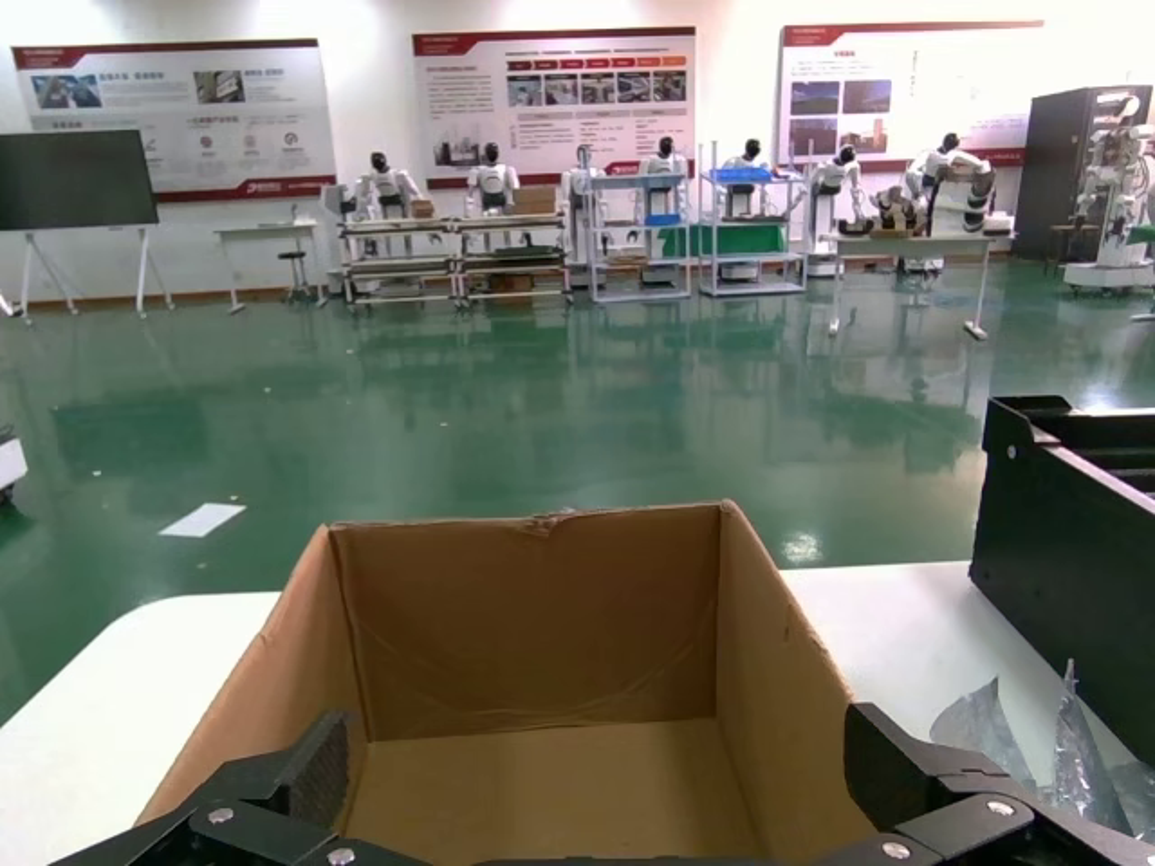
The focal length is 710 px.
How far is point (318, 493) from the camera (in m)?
2.773
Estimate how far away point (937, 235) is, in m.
4.122
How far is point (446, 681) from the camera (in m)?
0.450
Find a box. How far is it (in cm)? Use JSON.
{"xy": [603, 684], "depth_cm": 45.7}
